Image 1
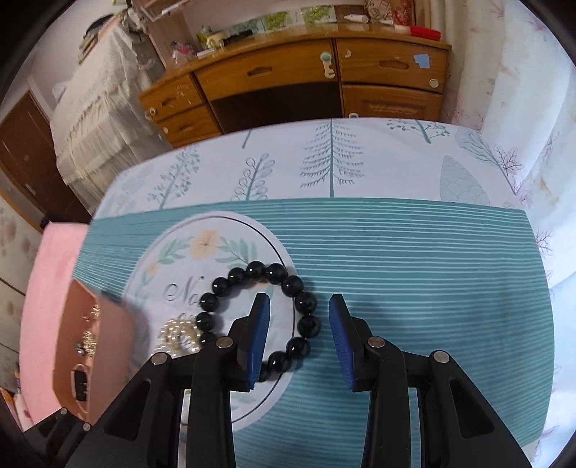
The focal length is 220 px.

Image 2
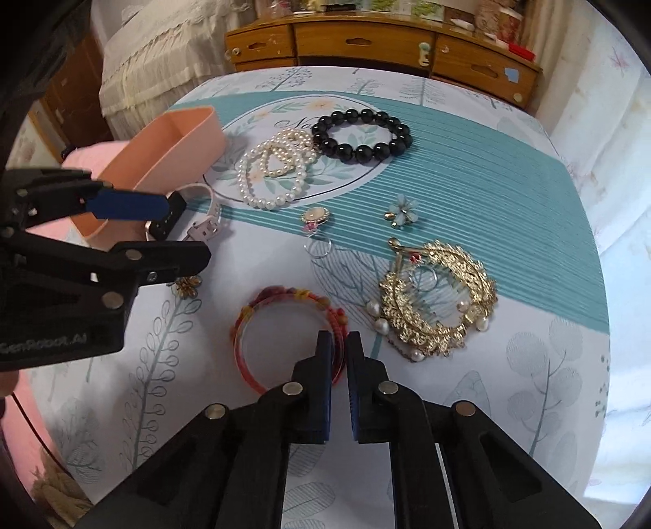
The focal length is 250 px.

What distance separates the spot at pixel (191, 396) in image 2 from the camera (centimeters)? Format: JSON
{"result_cm": 12.0}
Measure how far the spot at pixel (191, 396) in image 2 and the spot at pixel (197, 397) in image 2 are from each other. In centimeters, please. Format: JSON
{"result_cm": 0.5}
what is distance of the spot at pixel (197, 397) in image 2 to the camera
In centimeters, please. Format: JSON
{"result_cm": 12.0}
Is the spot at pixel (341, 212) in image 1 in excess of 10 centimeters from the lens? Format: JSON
{"result": true}
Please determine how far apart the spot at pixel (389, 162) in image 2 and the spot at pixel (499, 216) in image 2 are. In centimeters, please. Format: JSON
{"result_cm": 10.1}
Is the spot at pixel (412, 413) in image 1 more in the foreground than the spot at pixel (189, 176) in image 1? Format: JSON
{"result": true}
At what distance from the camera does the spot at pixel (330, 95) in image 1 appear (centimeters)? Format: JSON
{"result_cm": 59.0}
